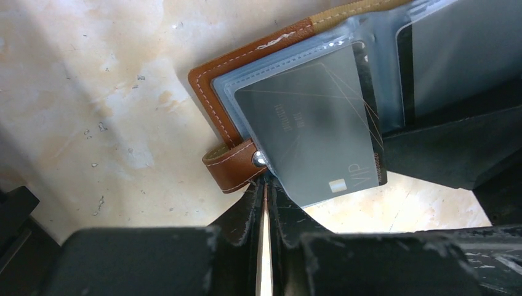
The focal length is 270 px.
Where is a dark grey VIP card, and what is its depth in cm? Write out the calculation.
Pixel: (309, 109)
Opposite edges: (265, 154), (376, 110)
Span in the image = √((376 - 265)² + (154 - 110)²) = 119 px
Real span ≈ 5.8 cm
Depth = focal length · real span / span in the image = 270 · 5.8 / 119 = 13.2 cm
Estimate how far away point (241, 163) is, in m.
0.134
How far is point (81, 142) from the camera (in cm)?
11.9
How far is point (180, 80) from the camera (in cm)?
12.5
